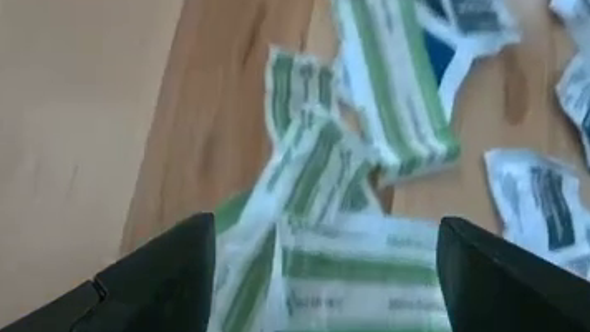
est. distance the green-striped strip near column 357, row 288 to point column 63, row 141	94 millimeters
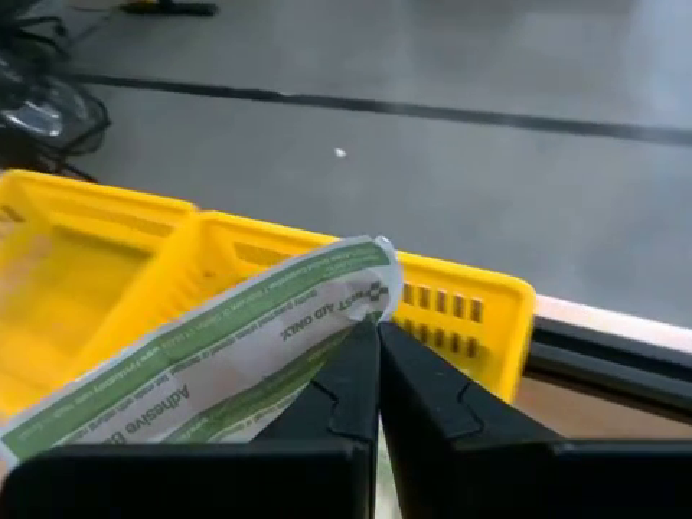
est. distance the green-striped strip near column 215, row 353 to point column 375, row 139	1623 millimeters
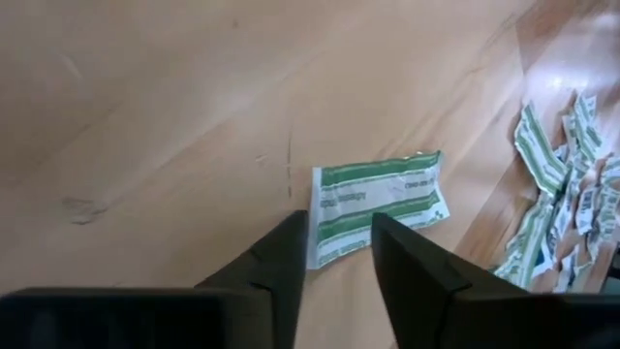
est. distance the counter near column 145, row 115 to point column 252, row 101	21 millimeters
